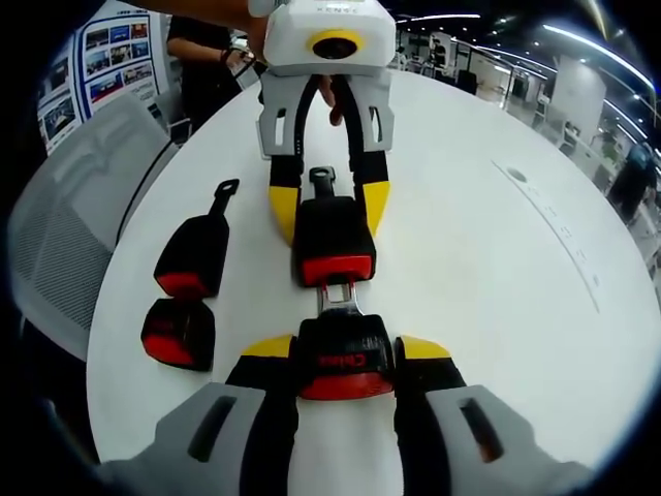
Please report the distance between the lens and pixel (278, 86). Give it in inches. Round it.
About 5 inches.
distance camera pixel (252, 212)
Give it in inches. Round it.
About 8 inches.
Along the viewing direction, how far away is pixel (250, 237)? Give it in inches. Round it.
About 7 inches.
